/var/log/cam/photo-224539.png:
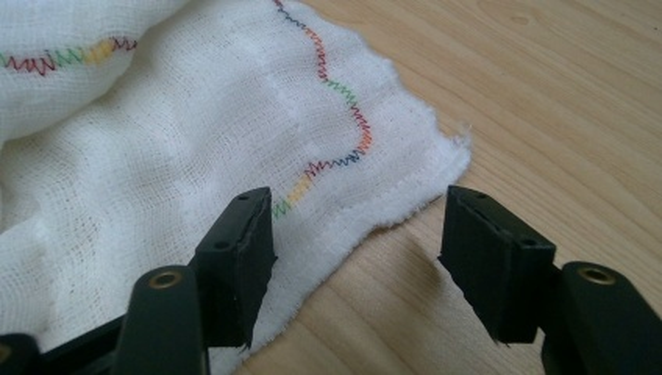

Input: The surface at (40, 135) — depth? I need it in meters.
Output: About 0.114 m.
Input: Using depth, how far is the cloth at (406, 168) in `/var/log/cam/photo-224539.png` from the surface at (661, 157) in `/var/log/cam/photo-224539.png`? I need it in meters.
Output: About 0.113 m.
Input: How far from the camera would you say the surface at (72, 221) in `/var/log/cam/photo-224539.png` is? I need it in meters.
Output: About 0.104 m.
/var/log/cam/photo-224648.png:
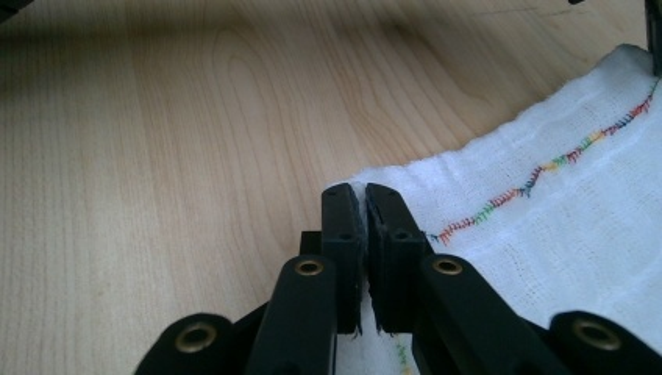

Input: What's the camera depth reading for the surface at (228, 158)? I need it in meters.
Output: About 0.147 m.
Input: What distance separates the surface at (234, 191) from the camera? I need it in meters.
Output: About 0.140 m.
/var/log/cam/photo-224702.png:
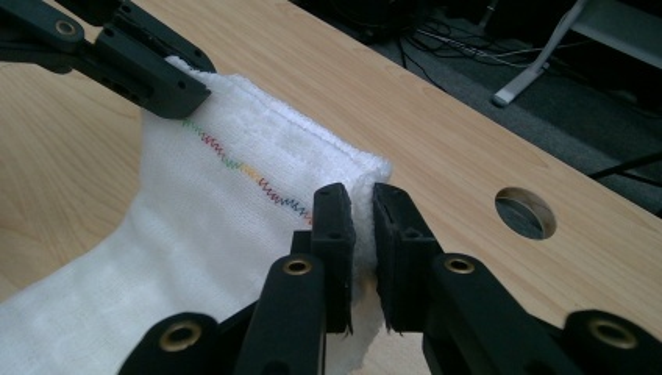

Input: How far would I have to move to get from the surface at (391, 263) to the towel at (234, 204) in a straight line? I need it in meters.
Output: About 0.076 m.
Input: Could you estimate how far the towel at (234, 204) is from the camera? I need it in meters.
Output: About 0.133 m.
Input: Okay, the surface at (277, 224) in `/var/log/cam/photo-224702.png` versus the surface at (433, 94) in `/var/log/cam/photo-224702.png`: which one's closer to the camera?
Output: The surface at (277, 224) in `/var/log/cam/photo-224702.png`.
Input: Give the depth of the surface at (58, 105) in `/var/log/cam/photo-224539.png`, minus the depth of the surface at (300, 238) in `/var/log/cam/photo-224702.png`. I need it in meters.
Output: 0.028 m.
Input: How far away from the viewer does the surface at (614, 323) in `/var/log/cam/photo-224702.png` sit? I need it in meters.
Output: About 0.054 m.
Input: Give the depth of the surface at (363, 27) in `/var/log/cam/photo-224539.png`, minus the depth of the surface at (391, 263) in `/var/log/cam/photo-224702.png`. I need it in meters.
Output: 0.085 m.
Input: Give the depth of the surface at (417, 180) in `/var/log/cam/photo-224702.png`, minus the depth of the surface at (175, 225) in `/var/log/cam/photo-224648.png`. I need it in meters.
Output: 0.143 m.
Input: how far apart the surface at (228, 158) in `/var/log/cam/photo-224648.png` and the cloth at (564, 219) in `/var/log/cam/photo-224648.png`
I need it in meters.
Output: About 0.155 m.
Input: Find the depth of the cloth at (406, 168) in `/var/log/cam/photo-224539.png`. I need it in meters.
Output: About 0.127 m.
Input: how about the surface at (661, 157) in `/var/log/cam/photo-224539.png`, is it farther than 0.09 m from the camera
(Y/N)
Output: Y.
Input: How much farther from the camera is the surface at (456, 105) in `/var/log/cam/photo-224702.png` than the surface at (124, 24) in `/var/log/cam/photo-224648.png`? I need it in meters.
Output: 0.171 m.
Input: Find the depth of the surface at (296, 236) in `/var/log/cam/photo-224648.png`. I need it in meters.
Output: About 0.136 m.
